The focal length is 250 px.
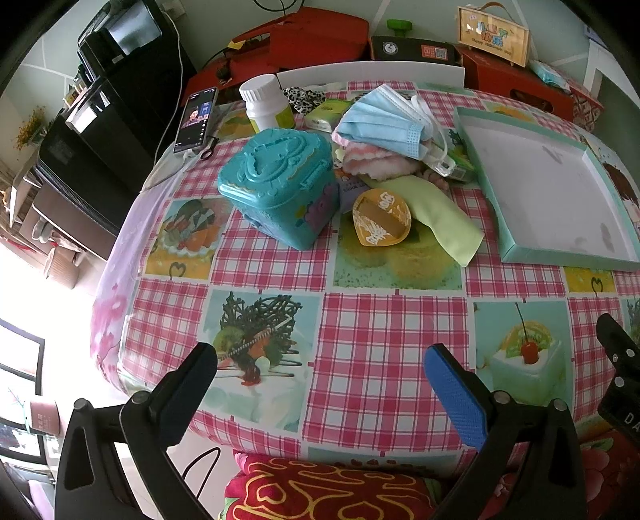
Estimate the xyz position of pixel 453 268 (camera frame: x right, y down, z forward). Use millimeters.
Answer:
(115, -6, 189)

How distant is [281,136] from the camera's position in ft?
0.57

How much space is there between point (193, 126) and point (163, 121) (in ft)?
0.84

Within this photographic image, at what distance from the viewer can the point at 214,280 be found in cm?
23.8

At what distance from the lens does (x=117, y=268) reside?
282 millimetres

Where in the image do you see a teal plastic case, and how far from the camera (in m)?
(279,187), 0.155 m

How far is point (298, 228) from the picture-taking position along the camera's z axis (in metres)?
0.19

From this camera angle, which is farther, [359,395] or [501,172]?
[501,172]

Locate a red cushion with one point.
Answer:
(328, 488)

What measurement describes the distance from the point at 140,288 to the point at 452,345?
347mm

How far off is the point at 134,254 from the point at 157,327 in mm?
134

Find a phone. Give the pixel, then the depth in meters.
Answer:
(196, 119), 0.362 meters

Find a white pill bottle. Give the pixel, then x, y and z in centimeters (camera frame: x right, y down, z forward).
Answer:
(265, 104), at (-6.6, -21.2, 24.7)

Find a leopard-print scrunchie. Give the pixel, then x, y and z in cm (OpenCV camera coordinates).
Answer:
[303,98], at (-2.3, -27.4, 30.8)

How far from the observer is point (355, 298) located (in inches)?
7.85

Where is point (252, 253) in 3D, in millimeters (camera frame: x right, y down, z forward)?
(-67, -21, 241)

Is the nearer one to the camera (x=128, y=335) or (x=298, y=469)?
(x=298, y=469)

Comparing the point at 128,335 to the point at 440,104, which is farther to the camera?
the point at 440,104

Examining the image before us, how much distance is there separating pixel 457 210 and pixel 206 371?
0.20 meters

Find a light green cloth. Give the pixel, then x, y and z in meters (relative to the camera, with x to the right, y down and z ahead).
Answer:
(444, 211), at (0.102, -0.051, 0.177)

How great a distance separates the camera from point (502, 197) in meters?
0.20

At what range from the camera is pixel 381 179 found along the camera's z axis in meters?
0.20

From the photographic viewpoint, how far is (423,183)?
7.66 inches
